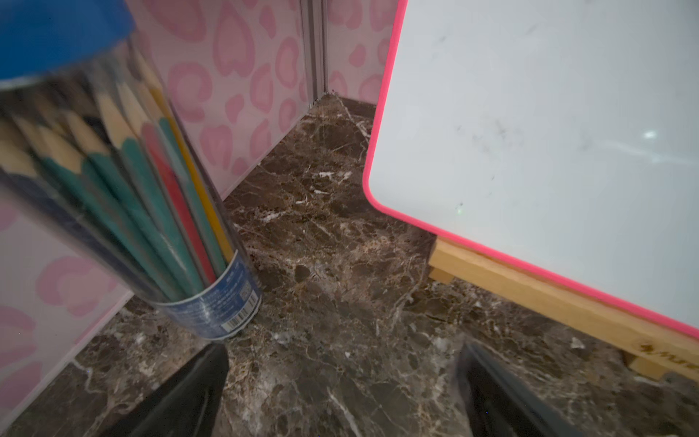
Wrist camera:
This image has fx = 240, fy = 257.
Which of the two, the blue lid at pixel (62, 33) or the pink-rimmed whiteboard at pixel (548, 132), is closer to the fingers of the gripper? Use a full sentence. Of the blue lid at pixel (62, 33) and the pink-rimmed whiteboard at pixel (548, 132), the one with less distance to the fingertips is the blue lid.
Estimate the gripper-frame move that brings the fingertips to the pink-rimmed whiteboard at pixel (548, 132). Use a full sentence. Using the gripper's own axes, the move from the fingertips to the pink-rimmed whiteboard at pixel (548, 132) is 123 mm to the right, 65 mm up and 89 mm forward.
